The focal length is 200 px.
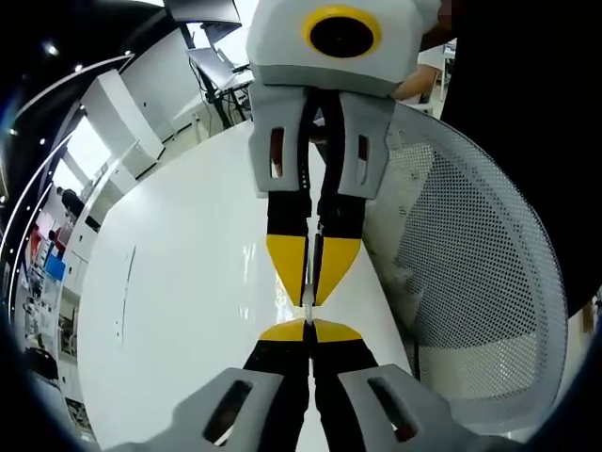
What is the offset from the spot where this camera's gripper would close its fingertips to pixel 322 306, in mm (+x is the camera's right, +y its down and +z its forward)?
(23, 53, 121)

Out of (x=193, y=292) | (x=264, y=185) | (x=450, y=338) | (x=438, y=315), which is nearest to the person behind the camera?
(x=264, y=185)

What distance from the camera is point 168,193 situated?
53.2 centimetres

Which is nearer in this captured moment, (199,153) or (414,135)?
(414,135)

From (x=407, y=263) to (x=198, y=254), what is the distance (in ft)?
1.205

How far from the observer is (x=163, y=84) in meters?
2.556

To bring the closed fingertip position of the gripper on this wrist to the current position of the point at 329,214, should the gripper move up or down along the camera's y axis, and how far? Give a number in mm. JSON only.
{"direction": "up", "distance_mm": 58}

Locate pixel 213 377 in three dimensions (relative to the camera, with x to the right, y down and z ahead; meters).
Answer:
(-0.140, 0.226, 0.212)

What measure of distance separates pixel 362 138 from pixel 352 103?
0.021 meters

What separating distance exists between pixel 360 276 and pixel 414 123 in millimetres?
210

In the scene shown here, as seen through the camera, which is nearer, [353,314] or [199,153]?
[353,314]

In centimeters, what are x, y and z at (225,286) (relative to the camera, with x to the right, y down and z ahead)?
(-13.2, 9.7, 29.6)

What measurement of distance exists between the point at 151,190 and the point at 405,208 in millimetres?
838

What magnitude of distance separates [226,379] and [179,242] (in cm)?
42.3

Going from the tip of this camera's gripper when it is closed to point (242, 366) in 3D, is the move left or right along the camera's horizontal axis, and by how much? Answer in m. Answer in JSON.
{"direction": "left", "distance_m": 0.086}

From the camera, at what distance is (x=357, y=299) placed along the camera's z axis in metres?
0.238

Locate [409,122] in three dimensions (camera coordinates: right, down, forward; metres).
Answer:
(0.129, -0.130, 0.200)

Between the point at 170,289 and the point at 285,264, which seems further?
the point at 170,289

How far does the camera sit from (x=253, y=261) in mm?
311

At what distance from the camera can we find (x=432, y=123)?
0.566 feet

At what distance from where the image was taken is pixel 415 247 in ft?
0.756

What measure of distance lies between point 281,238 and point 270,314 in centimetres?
18.1

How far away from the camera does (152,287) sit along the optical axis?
0.335 meters

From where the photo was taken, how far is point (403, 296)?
23.5 cm

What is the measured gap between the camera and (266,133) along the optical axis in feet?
0.318

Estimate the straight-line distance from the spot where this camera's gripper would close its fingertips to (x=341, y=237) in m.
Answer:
0.050

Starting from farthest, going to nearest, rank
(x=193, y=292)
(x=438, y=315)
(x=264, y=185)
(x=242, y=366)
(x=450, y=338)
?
1. (x=193, y=292)
2. (x=242, y=366)
3. (x=438, y=315)
4. (x=450, y=338)
5. (x=264, y=185)
